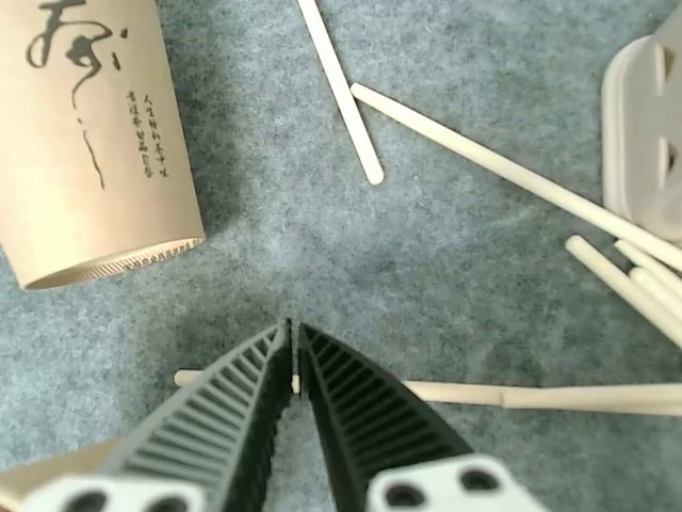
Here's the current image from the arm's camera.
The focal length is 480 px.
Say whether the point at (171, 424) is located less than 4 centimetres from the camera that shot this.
No.

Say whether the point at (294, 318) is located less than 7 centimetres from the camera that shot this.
No.

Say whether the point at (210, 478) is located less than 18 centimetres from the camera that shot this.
Yes.

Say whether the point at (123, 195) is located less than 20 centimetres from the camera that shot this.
Yes.

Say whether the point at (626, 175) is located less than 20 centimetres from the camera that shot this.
Yes.

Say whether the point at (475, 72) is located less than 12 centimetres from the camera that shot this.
No.

